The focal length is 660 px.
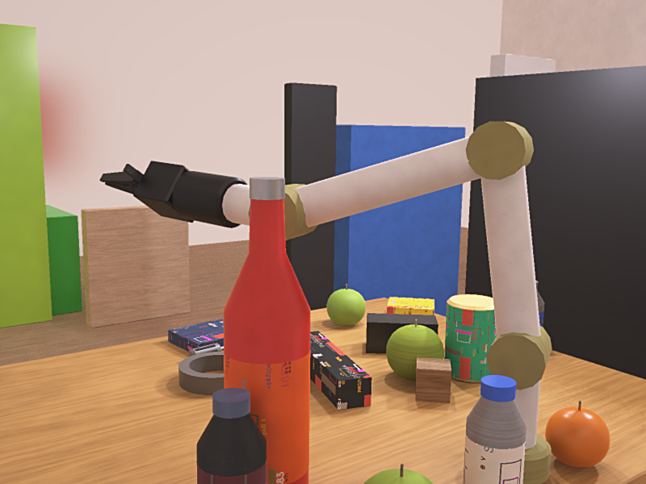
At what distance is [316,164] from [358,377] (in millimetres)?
1509

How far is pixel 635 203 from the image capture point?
1198 millimetres

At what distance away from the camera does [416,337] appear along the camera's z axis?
89.8 cm

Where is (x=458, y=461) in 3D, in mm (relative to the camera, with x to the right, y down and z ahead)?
(142, 231, 698)

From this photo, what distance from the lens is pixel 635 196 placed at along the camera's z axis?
119.7 cm

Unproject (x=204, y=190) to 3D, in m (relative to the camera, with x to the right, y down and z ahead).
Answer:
(-0.125, -0.054, 0.701)

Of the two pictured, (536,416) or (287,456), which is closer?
(287,456)

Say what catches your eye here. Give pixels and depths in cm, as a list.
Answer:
- can (469,336): 90.1 cm
- bottle (271,338): 54.5 cm

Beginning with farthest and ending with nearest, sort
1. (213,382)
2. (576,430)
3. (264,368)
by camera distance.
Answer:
(213,382)
(576,430)
(264,368)

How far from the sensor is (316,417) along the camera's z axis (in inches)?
31.47

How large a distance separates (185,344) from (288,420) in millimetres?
506

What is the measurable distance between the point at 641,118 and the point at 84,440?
1.038 m

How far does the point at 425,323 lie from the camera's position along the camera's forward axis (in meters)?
1.021

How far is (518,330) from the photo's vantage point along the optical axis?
633 millimetres

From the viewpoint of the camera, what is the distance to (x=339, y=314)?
45.22 inches

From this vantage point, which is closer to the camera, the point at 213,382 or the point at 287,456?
the point at 287,456

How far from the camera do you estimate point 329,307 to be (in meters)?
1.163

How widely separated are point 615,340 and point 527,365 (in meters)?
0.727
